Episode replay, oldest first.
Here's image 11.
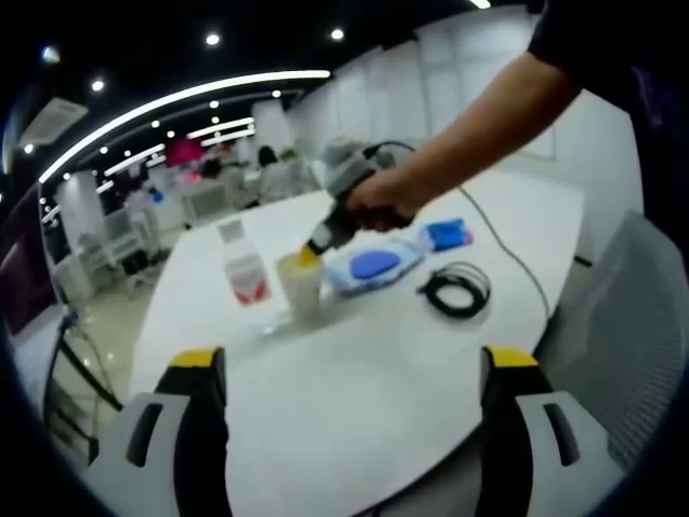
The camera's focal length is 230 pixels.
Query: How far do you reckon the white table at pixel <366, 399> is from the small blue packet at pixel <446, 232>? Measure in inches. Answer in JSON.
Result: {"result_in": 16.2}
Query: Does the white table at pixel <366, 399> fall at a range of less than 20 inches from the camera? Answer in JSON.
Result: {"result": true}
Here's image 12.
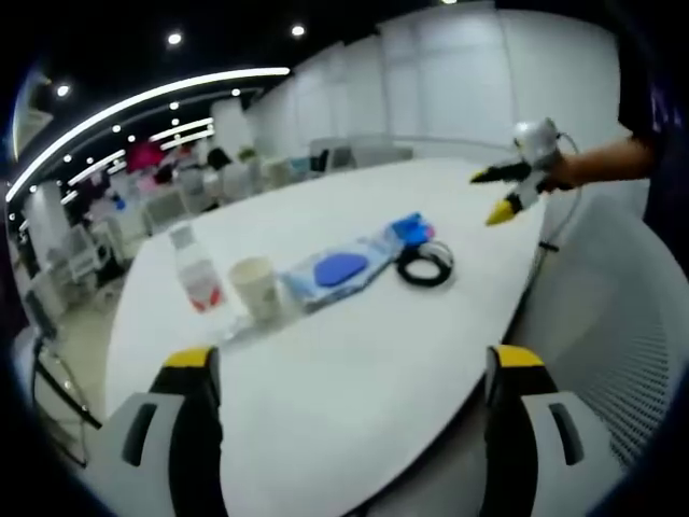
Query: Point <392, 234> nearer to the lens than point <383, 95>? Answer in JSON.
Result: {"result": true}
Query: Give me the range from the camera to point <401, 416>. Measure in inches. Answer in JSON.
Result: {"result_in": 7.3}
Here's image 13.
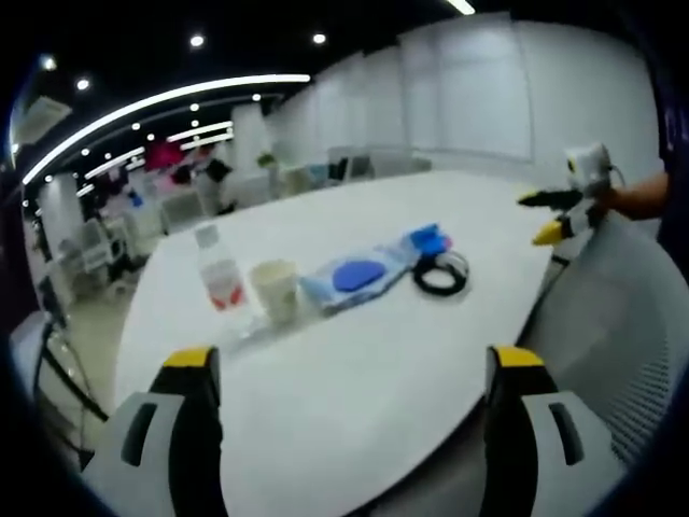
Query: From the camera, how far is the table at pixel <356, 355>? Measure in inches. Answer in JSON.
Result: {"result_in": 10.8}
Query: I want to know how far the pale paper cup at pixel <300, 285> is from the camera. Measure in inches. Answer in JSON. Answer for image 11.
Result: {"result_in": 12.4}
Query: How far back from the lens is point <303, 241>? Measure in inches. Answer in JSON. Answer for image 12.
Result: {"result_in": 22.2}
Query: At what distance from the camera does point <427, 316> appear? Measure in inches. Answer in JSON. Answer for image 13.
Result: {"result_in": 12.9}
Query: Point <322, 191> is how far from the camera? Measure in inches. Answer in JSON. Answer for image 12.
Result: {"result_in": 40.3}
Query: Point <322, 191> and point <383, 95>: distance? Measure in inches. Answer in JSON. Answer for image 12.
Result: {"result_in": 93.5}
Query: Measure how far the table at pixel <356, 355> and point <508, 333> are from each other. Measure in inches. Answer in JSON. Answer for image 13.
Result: {"result_in": 8.8}
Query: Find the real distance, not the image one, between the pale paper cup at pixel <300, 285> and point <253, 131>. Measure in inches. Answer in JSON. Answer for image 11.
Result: {"result_in": 240.7}
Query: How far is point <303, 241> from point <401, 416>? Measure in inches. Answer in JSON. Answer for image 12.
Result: {"result_in": 18.0}
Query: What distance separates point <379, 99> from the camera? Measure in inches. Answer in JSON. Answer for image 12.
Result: {"result_in": 100.5}
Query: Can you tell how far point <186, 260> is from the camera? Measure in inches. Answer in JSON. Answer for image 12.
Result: {"result_in": 8.9}
